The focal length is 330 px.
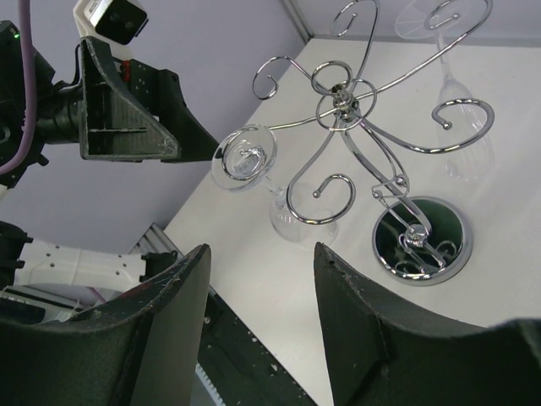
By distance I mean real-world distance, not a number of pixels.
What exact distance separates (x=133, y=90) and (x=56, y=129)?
8.8 centimetres

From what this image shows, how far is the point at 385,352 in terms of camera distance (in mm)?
62

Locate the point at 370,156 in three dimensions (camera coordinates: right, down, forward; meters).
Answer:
(0.198, -0.098, 0.653)

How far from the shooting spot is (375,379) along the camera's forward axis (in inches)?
2.65

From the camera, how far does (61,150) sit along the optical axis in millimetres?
736

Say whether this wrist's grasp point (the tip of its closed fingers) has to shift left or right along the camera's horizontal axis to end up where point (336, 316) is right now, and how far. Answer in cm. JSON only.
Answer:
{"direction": "right", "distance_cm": 2.4}

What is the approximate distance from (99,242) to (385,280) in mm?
723

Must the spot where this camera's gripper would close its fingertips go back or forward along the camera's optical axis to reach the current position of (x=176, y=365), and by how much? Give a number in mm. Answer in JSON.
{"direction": "back", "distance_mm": 59}

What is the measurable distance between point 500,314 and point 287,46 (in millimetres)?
875

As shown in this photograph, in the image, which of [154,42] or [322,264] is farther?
[154,42]

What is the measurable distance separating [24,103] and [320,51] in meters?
0.79

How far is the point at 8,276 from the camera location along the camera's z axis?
0.49 metres

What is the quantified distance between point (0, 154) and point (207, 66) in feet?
2.12

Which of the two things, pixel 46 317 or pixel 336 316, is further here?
pixel 46 317

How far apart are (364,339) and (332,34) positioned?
0.97 meters

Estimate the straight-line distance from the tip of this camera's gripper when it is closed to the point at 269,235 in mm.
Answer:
550

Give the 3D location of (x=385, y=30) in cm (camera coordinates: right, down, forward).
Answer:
(27.8, -42.4, 79.6)

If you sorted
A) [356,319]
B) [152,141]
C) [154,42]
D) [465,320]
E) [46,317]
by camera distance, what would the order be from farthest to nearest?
[46,317] > [154,42] > [465,320] > [152,141] > [356,319]

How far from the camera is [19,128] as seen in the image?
0.31 m

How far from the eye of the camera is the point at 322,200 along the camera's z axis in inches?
26.20

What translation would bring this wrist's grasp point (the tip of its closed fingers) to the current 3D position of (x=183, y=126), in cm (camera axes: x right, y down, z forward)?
(-8.0, -9.6, 16.7)

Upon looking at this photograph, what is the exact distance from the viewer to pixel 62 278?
1.767 feet

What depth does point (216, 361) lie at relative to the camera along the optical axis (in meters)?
0.61

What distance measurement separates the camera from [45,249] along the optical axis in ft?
1.75

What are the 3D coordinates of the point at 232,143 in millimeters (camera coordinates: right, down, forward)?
(-37, -59, 315)

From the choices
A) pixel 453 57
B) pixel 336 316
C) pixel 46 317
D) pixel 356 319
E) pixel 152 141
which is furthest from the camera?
pixel 46 317

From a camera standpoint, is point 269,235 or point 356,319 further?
point 269,235
